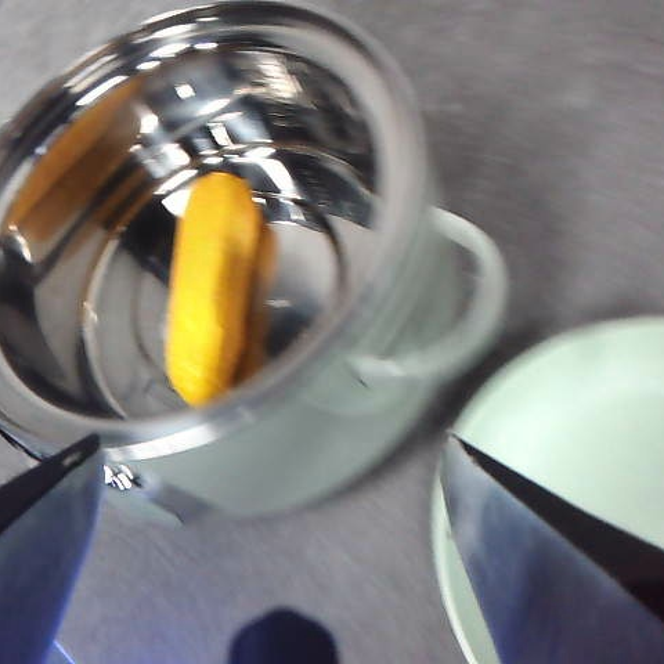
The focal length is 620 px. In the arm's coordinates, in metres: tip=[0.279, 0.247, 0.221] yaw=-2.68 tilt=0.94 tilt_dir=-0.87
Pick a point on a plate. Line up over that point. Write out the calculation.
Plate: at (594, 458)
Where the gripper would land: (398, 591)
Offset right in the image ≈ 0.098 m
Offset up in the image ≈ 0.054 m
Image right, in the arm's axes = (cos(yaw), sin(yaw)) = (cos(-2.68), sin(-2.68)) = (-0.895, -0.445)
Image up, in the arm's axes = (-sin(yaw), cos(yaw)) = (0.445, -0.895)
Move = offset right × image right + offset up × image up = 0.098 × (-0.895, -0.445) + 0.054 × (0.445, -0.895) = (-0.064, -0.092) m
Target = tip + move = (0.279, 0.247) + (-0.064, -0.092) = (0.215, 0.155) m
Distance to move = √((-0.064)² + (-0.092)²) = 0.112 m
Lined up before the move (within 0.02 m)? 0.112 ≥ 0.02, so no
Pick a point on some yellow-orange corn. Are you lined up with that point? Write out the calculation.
Yellow-orange corn: at (208, 292)
Where the gripper would land: (398, 591)
Offset right in the image ≈ -0.073 m
Offset up in the image ≈ 0.131 m
Image right, in the arm's axes = (cos(yaw), sin(yaw)) = (cos(-2.68), sin(-2.68)) = (-0.895, -0.445)
Image up, in the arm's axes = (-sin(yaw), cos(yaw)) = (0.445, -0.895)
Move = offset right × image right + offset up × image up = -0.073 × (-0.895, -0.445) + 0.131 × (0.445, -0.895) = (0.124, -0.085) m
Target = tip + move = (0.279, 0.247) + (0.124, -0.085) = (0.403, 0.162) m
Distance to move = √(0.124² + (-0.085)²) = 0.150 m
Lined up (within 0.02 m)? 0.150 ≥ 0.02, so no
